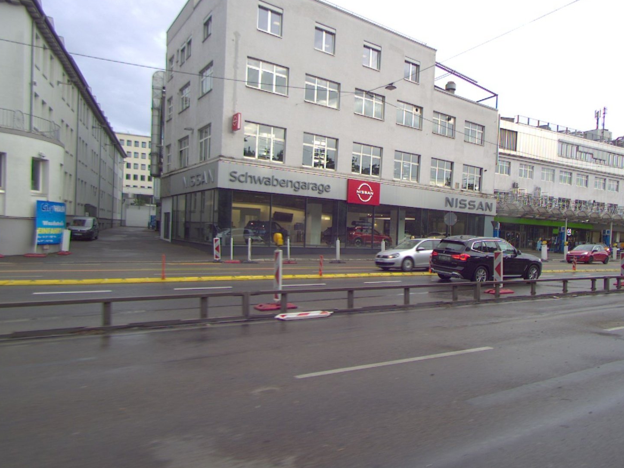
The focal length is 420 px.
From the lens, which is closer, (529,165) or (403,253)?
(403,253)

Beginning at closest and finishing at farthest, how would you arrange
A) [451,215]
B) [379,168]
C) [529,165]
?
[451,215] < [379,168] < [529,165]

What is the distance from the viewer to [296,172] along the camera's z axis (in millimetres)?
28661

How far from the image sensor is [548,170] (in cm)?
6059

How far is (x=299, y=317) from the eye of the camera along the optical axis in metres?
7.97

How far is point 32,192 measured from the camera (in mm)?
22691

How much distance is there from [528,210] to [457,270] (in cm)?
4021

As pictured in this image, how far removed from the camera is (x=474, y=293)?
34.2 feet

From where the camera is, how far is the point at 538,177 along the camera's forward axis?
5931 centimetres

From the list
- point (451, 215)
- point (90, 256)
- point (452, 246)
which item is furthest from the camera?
point (451, 215)

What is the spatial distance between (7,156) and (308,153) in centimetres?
1714

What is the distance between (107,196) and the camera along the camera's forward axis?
6519 centimetres

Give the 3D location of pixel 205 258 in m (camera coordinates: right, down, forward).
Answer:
(-5.96, 1.30, 24.34)

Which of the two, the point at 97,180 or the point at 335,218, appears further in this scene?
the point at 97,180

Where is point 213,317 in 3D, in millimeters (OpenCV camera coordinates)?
(-1721, 1424, 7616)

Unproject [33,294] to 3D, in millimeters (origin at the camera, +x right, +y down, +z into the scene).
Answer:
(-6287, 1328, 10091)

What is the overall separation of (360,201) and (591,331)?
81.6 ft

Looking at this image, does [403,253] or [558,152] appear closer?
[403,253]

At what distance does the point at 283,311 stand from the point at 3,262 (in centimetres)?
1715

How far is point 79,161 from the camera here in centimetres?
4309

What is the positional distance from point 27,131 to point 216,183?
11506mm

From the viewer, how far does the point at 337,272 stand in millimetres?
15005

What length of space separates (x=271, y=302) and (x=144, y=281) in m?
4.54
